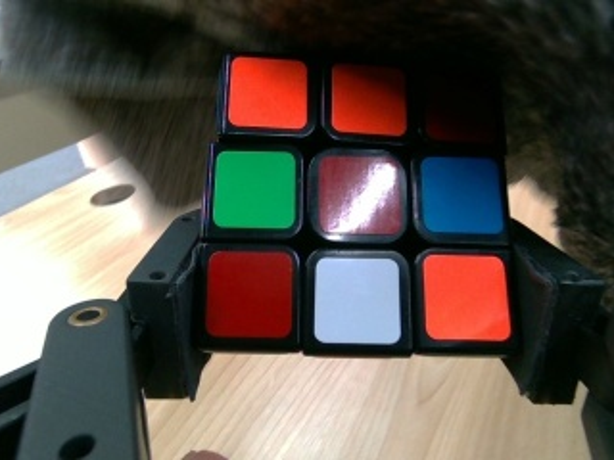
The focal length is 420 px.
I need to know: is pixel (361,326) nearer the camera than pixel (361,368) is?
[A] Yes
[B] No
[A] Yes
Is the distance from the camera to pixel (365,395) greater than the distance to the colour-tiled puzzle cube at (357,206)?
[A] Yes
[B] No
[A] Yes
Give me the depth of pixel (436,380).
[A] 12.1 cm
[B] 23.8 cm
[B] 23.8 cm
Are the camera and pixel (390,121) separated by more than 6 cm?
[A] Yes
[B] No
[A] Yes
